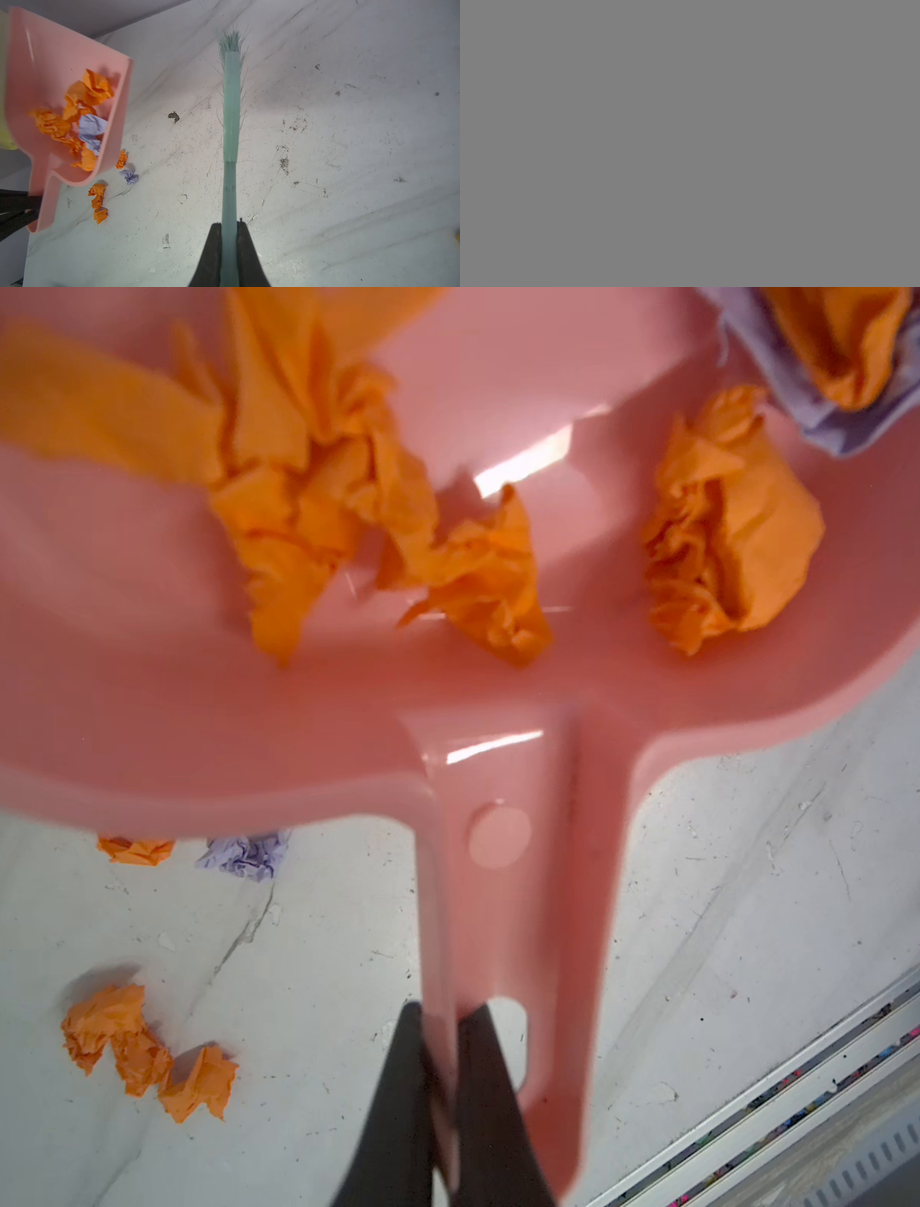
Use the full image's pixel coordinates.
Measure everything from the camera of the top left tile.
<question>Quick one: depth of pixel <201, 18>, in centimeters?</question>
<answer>38.0 cm</answer>
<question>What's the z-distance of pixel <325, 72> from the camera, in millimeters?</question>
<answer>279 mm</answer>
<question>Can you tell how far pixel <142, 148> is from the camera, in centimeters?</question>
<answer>39.0 cm</answer>
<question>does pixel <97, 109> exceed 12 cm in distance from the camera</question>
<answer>yes</answer>
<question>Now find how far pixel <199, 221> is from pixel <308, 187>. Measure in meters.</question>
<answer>0.210 m</answer>
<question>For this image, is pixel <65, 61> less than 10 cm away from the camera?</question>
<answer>no</answer>
